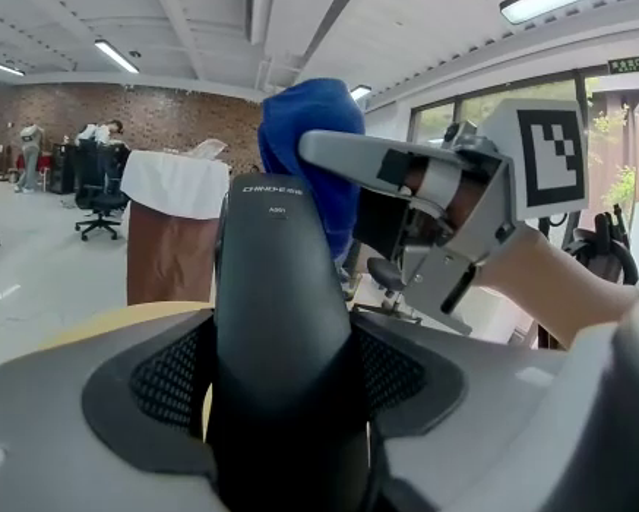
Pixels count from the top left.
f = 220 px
1. What distance is the handset @ (280, 322) from the camera at? Report lengths in cm.
10.1 centimetres
2. How far from the handset @ (280, 322) is the point at (284, 280)? Report lengths in cm.
2.0 centimetres
3. The point at (383, 62) is how far from the camera? Report lengths in cm.
227.6 centimetres
